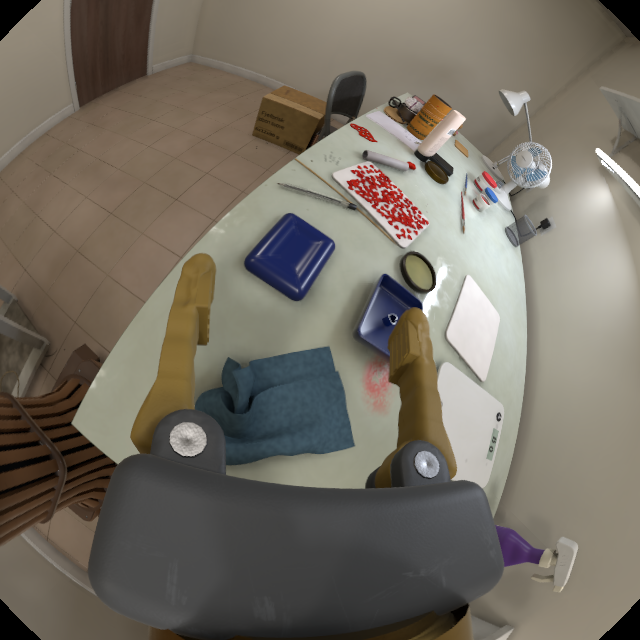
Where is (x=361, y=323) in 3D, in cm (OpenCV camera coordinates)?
(5.1, 0.4, 31.1)

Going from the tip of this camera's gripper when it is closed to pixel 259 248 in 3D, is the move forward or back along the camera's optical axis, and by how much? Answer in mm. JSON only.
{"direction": "forward", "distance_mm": 167}

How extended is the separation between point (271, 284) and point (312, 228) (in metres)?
0.104

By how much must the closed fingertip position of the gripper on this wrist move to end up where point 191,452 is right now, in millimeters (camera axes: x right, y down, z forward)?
(-23, 39, -89)

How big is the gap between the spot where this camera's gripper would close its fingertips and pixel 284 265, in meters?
0.187

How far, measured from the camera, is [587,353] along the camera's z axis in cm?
36.4

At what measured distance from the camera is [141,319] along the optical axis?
0.237 metres

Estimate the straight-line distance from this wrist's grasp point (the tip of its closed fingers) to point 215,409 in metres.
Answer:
0.160

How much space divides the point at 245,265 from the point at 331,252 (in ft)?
0.398

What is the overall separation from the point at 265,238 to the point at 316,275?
8.2 centimetres

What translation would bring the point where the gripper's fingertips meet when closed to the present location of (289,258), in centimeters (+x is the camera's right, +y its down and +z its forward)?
(-3.3, -6.8, 17.9)

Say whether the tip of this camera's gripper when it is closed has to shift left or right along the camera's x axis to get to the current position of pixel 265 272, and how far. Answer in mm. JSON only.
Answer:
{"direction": "left", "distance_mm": 60}

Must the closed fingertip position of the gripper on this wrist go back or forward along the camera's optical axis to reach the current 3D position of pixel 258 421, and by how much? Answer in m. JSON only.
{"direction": "forward", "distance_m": 0.117}

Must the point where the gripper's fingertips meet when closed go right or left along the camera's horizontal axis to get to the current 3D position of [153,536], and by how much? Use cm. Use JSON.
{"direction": "left", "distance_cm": 2.0}

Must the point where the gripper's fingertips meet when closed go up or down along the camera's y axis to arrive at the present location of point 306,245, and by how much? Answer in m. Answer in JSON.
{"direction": "up", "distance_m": 0.089}

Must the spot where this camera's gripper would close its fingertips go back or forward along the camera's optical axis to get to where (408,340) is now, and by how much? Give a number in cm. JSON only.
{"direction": "back", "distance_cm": 2.0}

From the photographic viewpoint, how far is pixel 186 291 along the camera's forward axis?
0.095m

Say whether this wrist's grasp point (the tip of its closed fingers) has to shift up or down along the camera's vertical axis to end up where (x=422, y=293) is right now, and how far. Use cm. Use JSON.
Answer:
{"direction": "up", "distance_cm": 3.4}

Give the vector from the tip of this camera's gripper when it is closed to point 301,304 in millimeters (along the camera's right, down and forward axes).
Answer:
(-18, -10, 182)

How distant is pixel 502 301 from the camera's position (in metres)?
0.528
